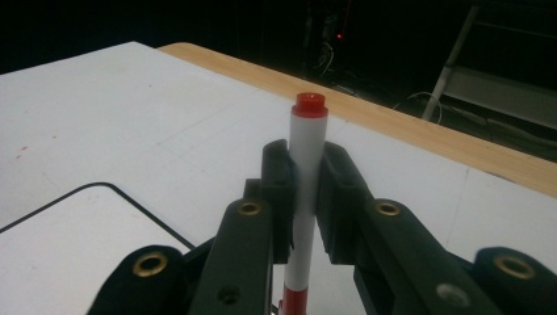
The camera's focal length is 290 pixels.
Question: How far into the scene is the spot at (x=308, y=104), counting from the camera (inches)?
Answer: 3.4

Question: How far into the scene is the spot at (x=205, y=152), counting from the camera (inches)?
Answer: 10.2

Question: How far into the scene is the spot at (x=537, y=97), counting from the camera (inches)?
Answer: 45.1

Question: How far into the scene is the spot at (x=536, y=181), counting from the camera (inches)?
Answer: 10.8

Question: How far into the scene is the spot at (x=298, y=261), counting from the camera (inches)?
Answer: 3.9

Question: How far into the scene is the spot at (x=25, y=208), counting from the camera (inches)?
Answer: 7.9

